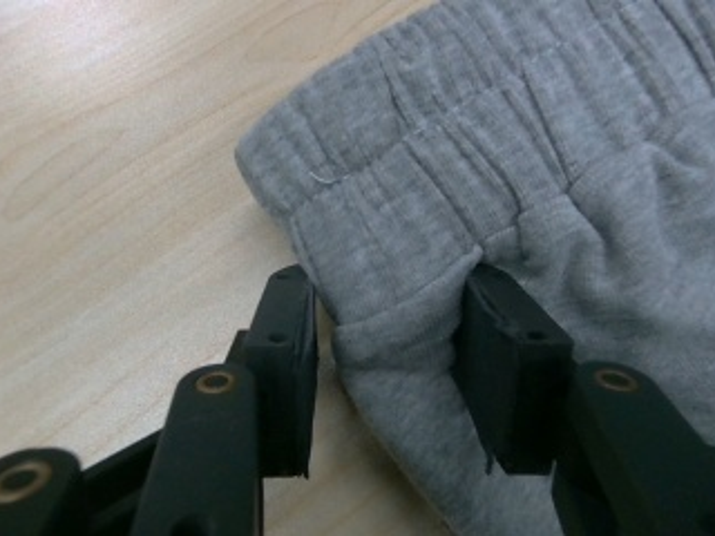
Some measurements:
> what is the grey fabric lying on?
The grey fabric is on a light wood-grain surface.
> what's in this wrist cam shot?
A black two-jaw gripper has its jaws on either side of the edge of a grey fabric garment on a light wood-grain surface.
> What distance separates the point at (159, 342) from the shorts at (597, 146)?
10.9 cm.
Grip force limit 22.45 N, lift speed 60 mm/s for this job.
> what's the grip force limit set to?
The grip force limit is 22.45 N.
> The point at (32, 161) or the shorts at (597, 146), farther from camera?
The point at (32, 161).
